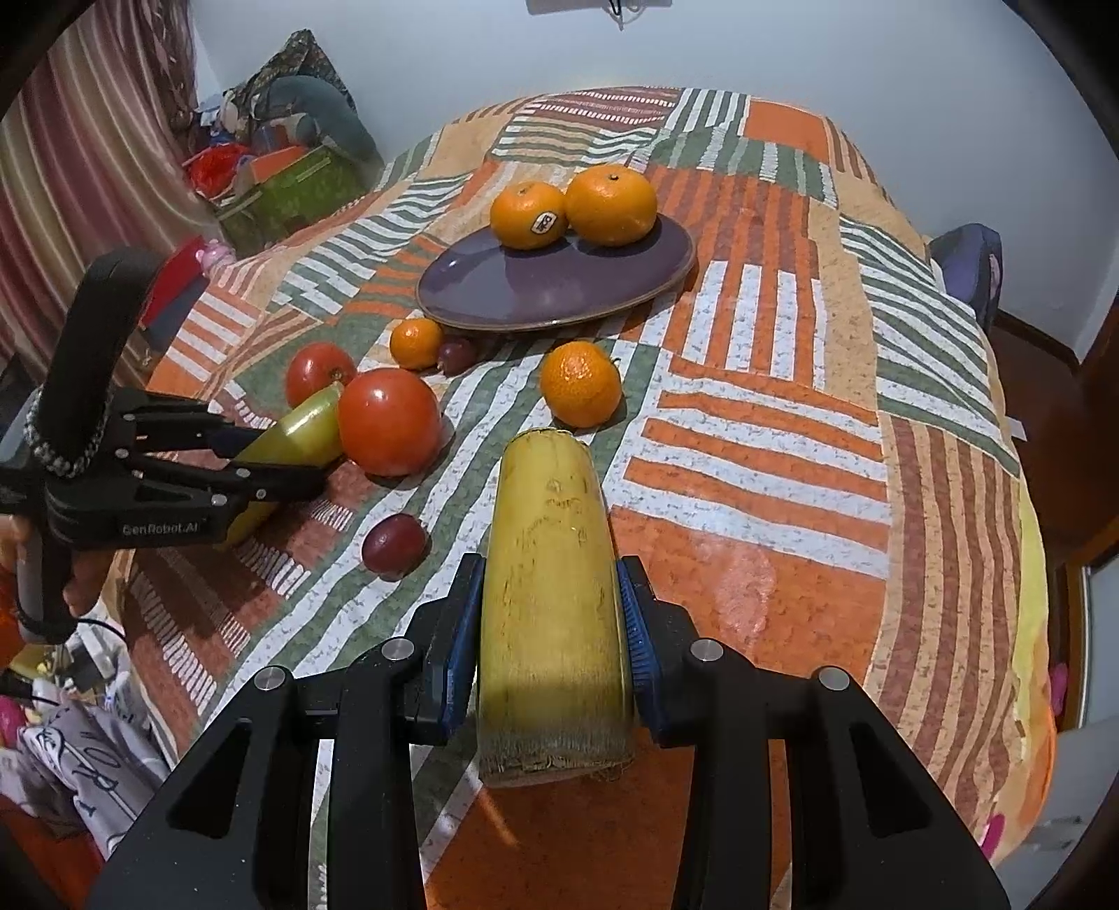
Q1. Considering true physical size, which is larger: the bigger orange at x=612, y=200 or the small orange fruit at x=580, y=383?
A1. the bigger orange

Q2. Does the patchwork cloth at x=810, y=469 appear to the left or to the right of the purple plate at x=483, y=285 in the frame?
A2. right

Q3. If you use the patchwork cloth at x=810, y=469 as a reference, is the small orange fruit at x=580, y=383 on the left or the right in the photo?
A3. left

Q4. Ignoring horizontal offset, is the bigger orange at x=612, y=200 down or up from the patchwork cloth at x=810, y=469 in the frame?
A4. up

Q5. To bring the bigger orange at x=612, y=200 to the patchwork cloth at x=810, y=469, is the motion to the right or to the left in the image?
A5. right

Q6. compared to the patchwork cloth at x=810, y=469, is the purple plate at x=483, y=285 farther from or closer to the camera?
A6. farther

